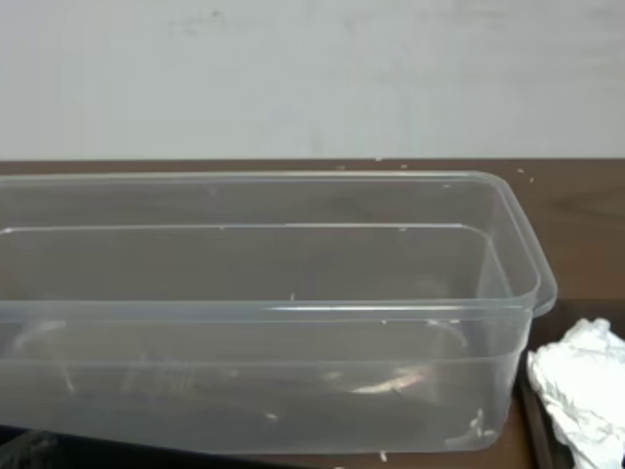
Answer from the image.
1. Which is nearest the camera out of point x=578, y=33 and point x=151, y=160? Reply in plain English.
point x=578, y=33
2. From where this photo was taken, how far away is point x=394, y=286? Use cm. No need to be exact. Reply in plain English.
Roughly 38 centimeters.
3. What's the depth to point x=451, y=90? Use cm. No need to be exact. Reply in plain English.
I'd say 57 centimeters.
